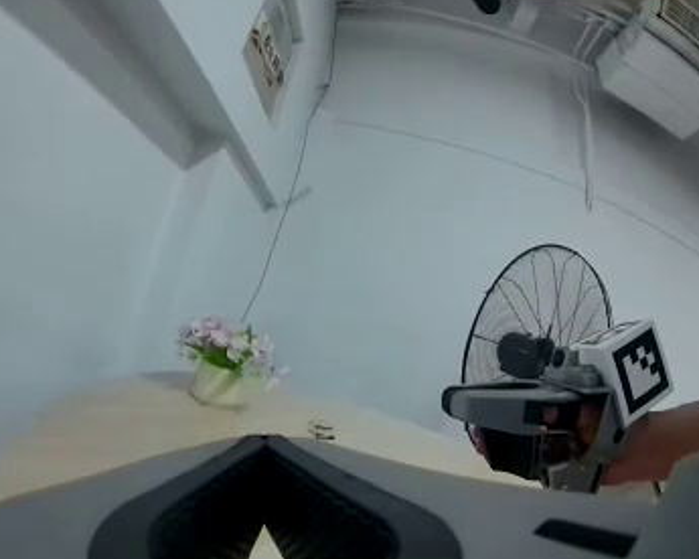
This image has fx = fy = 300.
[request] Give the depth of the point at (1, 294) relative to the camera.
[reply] 0.325 metres
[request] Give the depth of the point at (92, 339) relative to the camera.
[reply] 0.609 metres
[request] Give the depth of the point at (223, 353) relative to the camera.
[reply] 0.526 metres
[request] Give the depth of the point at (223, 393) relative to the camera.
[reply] 0.524 metres
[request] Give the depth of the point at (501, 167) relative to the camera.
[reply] 1.736 metres
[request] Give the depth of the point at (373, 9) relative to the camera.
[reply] 1.774 metres
